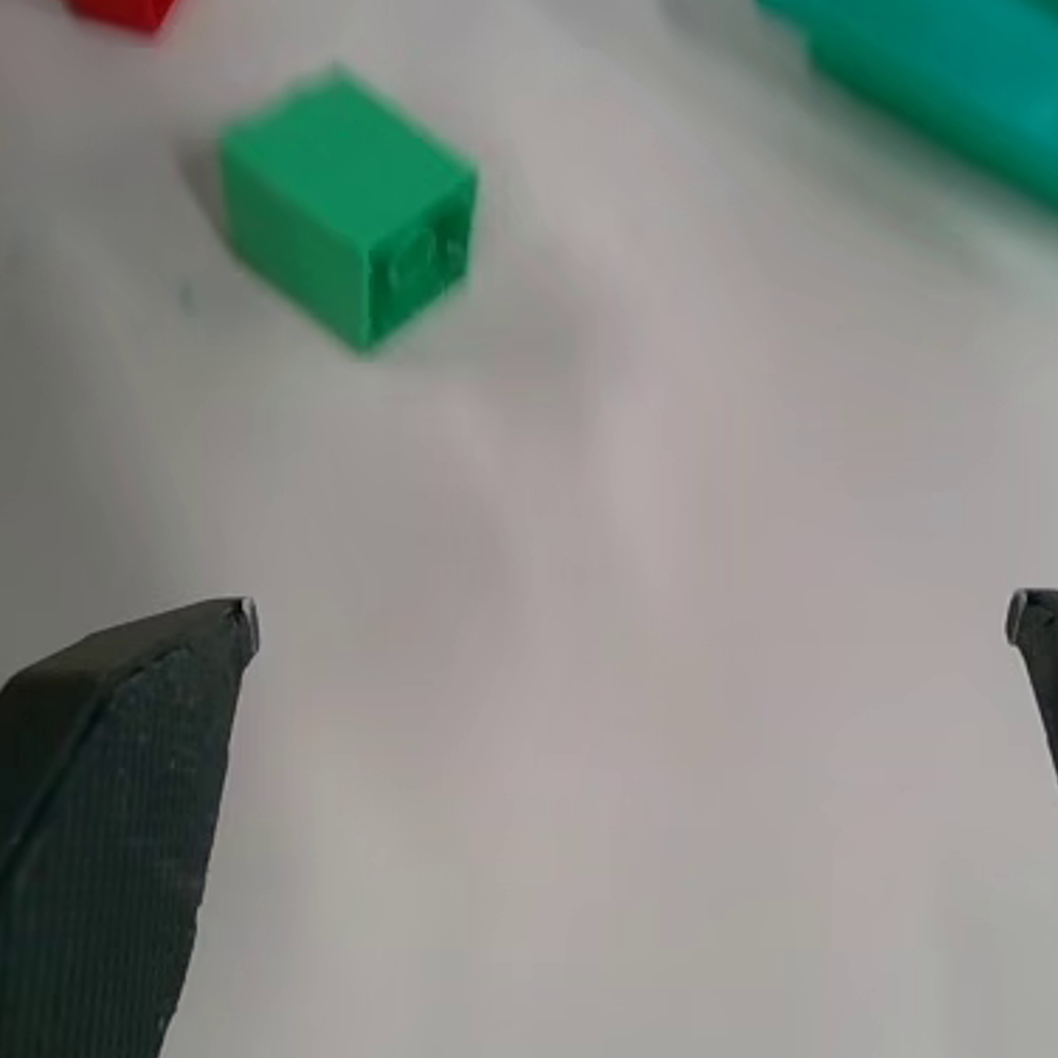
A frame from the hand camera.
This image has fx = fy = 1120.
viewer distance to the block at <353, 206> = 20.1 centimeters
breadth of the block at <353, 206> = 5.0 centimeters
